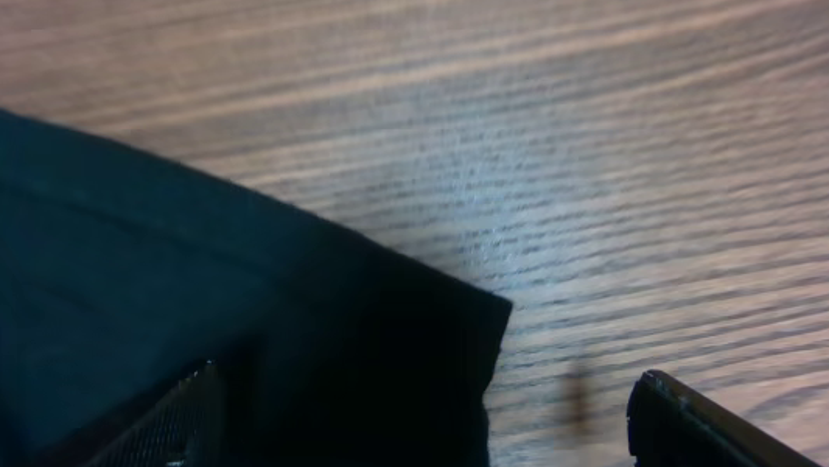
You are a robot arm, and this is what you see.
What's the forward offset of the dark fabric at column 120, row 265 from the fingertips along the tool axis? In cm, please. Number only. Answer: 3.8
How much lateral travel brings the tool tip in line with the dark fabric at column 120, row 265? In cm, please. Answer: left by 7.9
